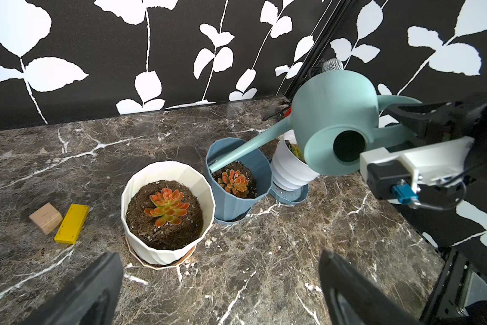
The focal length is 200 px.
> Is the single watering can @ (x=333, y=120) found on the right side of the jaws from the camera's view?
yes
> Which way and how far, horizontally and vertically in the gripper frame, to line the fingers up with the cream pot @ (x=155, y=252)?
82 mm to the left, 140 mm down
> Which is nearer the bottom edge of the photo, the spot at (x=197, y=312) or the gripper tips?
the spot at (x=197, y=312)
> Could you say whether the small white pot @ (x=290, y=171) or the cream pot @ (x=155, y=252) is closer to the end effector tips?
the cream pot
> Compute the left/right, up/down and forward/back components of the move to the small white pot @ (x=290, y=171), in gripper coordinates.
168 mm to the right, 183 mm down, 346 mm forward
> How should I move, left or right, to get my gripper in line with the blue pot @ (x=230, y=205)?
right
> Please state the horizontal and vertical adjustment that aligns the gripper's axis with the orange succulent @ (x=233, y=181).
25 mm to the right, 149 mm down
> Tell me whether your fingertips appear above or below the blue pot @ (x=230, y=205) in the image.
below
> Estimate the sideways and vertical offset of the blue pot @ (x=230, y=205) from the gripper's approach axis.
18 mm to the right, 166 mm down
